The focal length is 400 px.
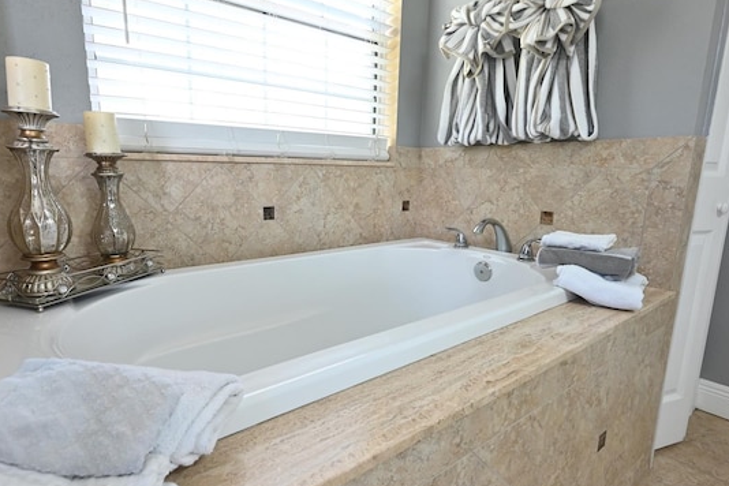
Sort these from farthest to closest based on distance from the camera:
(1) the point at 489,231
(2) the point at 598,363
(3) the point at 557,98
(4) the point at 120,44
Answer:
(1) the point at 489,231, (3) the point at 557,98, (4) the point at 120,44, (2) the point at 598,363

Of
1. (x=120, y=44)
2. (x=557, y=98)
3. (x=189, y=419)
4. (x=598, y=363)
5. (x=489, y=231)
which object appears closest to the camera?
(x=189, y=419)

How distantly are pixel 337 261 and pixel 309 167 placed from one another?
1.47ft

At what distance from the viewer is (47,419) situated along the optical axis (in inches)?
18.0

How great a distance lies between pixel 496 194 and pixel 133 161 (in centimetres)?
155

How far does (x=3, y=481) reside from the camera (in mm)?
410

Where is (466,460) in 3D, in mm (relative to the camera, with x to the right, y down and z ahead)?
(182, 394, 723)

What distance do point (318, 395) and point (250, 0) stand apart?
156 cm

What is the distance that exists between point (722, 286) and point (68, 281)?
2569 mm

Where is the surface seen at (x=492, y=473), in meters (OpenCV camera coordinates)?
(0.25, 0.45, 0.79)

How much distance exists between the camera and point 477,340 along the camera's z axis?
3.14ft

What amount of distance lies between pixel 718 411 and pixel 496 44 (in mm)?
1947

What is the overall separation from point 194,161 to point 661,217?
171cm

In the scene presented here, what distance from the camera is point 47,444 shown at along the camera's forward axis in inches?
17.5

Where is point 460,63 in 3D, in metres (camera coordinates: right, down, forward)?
(0.45, -0.84, 1.92)

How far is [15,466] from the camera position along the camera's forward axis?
1.41 ft

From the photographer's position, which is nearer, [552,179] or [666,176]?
[666,176]

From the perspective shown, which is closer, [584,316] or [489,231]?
[584,316]

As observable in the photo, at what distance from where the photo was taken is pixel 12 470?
0.43m

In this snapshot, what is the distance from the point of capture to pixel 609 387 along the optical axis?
1126mm

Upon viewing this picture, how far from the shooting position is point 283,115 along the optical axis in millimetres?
1750

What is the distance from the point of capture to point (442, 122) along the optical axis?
2029mm

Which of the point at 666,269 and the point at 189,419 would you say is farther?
the point at 666,269
